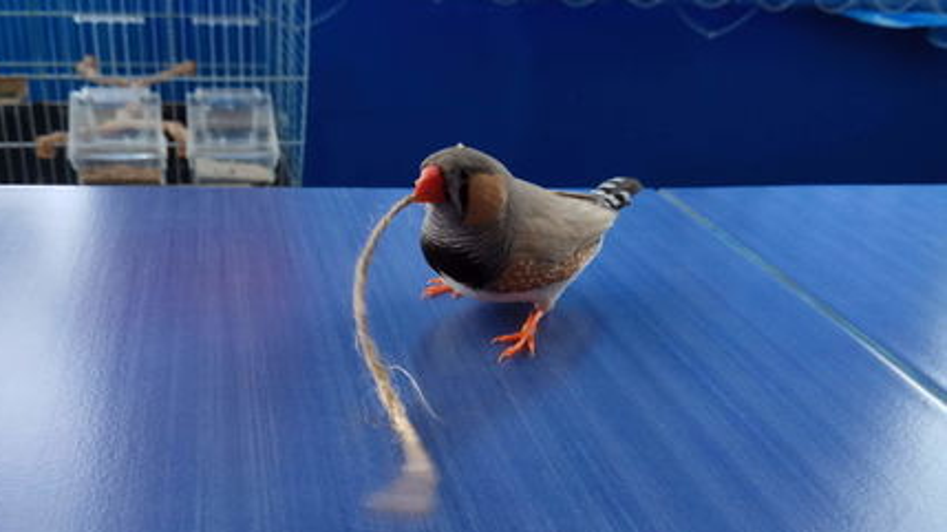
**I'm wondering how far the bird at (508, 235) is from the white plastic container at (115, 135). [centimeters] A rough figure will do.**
Around 63 cm.

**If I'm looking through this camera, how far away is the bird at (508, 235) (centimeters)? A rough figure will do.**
Around 50 cm.

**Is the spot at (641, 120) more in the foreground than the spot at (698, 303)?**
No.

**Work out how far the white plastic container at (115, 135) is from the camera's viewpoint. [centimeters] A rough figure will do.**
Around 106 cm.

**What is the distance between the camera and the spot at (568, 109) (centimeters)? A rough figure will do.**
Around 119 cm.

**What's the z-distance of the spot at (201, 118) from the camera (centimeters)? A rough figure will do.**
Around 110 cm.

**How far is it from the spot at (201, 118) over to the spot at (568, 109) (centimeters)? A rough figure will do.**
Around 33 cm.

